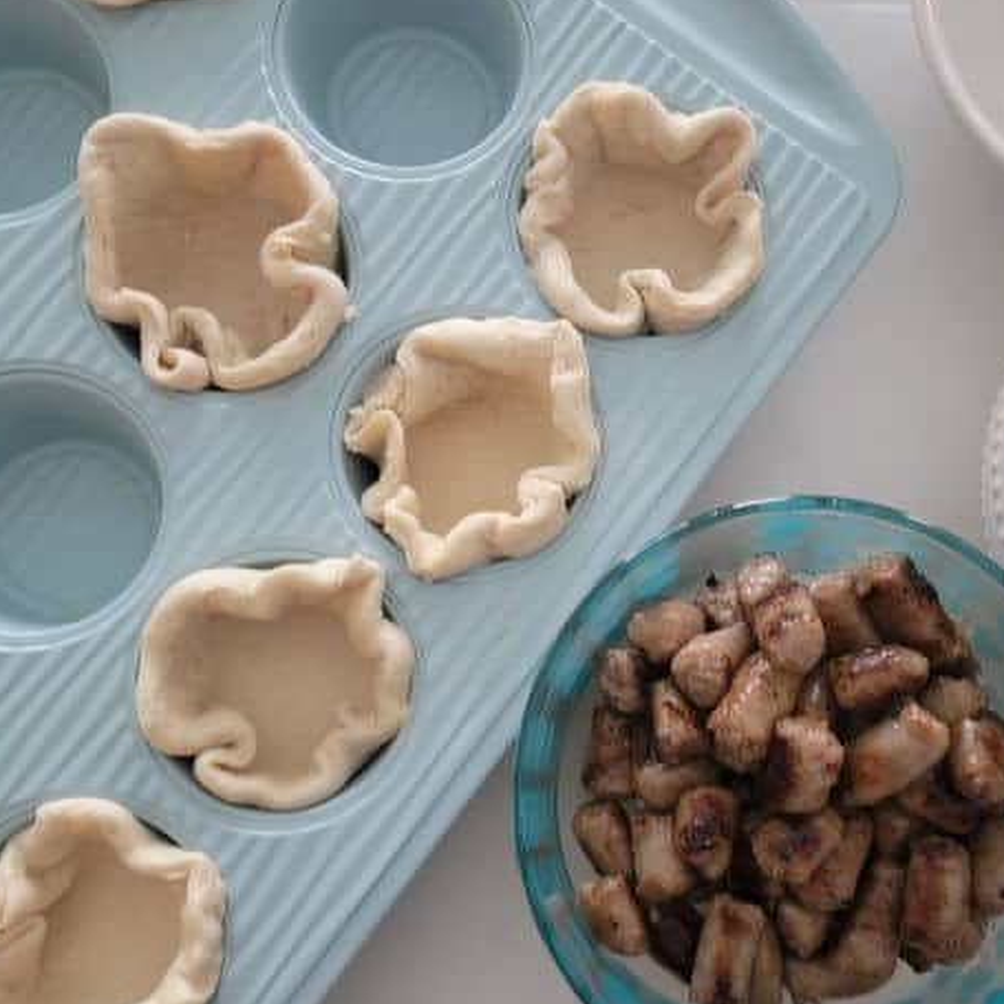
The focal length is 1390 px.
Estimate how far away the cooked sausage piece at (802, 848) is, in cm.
32.4
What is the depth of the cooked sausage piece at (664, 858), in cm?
32.6
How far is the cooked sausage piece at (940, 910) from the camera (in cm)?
32.6
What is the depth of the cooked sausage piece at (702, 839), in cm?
32.3
